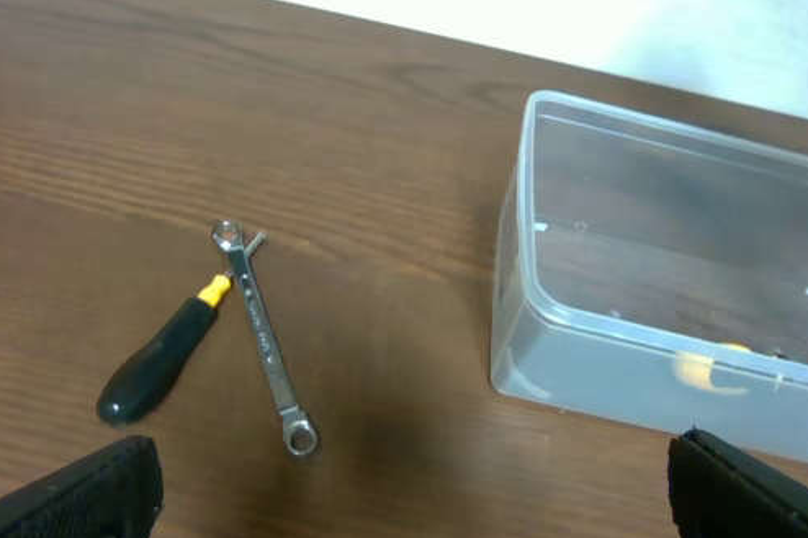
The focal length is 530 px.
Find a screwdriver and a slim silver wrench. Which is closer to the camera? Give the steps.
Screwdriver: pixel (143, 380), depth ≈ 26.7 cm
Slim silver wrench: pixel (226, 233), depth ≈ 35.7 cm
Compare the depths: 26.7 < 35.7
Closer to the camera: screwdriver
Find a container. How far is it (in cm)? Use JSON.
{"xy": [681, 210], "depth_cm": 39.1}
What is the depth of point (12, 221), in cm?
34.1
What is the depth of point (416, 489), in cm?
26.8
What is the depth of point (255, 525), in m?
0.245
